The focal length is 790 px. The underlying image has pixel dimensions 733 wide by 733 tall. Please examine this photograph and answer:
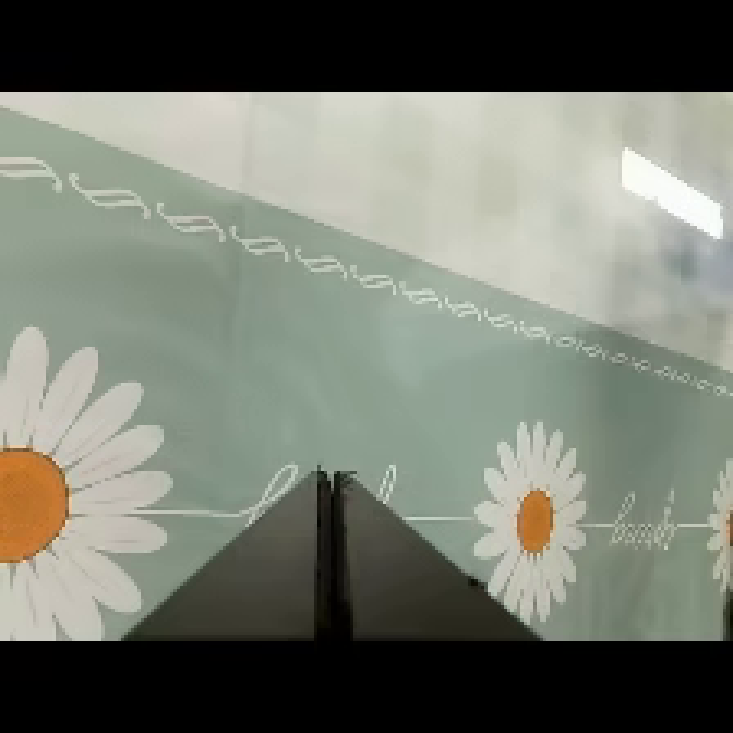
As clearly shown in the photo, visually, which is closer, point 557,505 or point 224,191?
point 224,191

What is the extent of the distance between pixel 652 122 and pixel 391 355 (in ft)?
1.128

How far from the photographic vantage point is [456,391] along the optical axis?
0.428 m

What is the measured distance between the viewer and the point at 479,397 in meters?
0.441

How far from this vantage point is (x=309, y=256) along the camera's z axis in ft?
1.178

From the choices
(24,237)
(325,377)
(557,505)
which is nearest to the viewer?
(24,237)

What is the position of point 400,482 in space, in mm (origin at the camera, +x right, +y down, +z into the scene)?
(30, 52, 396)

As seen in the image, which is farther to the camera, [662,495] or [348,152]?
[662,495]

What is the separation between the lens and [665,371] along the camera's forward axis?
0.598 meters

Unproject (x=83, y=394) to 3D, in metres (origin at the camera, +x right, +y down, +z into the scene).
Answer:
(-0.093, 0.005, 0.284)

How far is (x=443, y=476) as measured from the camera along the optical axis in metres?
0.418

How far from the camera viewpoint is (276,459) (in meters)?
0.343

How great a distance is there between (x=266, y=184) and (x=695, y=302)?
435 mm

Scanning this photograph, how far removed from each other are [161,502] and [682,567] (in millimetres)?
466

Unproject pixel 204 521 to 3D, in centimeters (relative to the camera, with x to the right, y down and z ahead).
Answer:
(-5.5, 5.8, 31.7)

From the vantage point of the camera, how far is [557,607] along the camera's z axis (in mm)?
492

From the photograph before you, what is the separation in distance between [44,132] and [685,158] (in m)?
0.529

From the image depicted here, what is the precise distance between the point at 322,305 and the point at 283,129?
81 millimetres

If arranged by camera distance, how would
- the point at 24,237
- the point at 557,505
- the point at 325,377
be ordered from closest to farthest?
1. the point at 24,237
2. the point at 325,377
3. the point at 557,505

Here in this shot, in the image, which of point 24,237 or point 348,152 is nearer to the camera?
point 24,237

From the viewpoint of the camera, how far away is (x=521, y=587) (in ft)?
1.526

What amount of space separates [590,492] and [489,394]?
127 mm

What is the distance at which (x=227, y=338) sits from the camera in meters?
0.328
